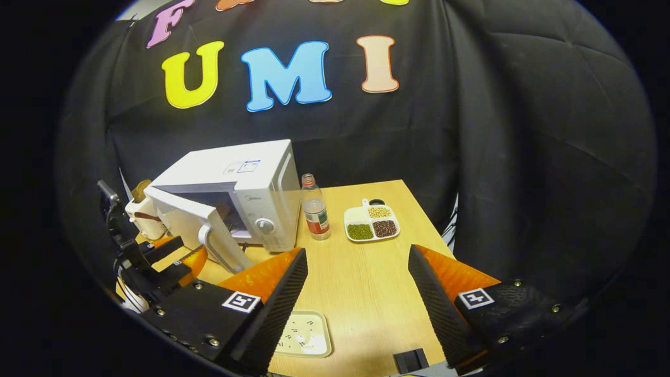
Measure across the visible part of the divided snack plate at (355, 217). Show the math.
Real size ≈ 16.5 cm
Edge pixels: (344, 222), (395, 217)
Size in the image = √((395 − 344)² + (222 − 217)²) = 51 px
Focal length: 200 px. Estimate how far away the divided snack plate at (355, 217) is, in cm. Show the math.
Depth = focal length × real size / size in the image = 200 × 16.5 / 51 = 64.7 cm
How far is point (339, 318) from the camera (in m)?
0.310
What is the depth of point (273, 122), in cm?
77.0
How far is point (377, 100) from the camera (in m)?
0.828
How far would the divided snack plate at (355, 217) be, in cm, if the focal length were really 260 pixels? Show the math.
Depth = focal length × real size / size in the image = 260 × 16.5 / 51 = 84.1 cm
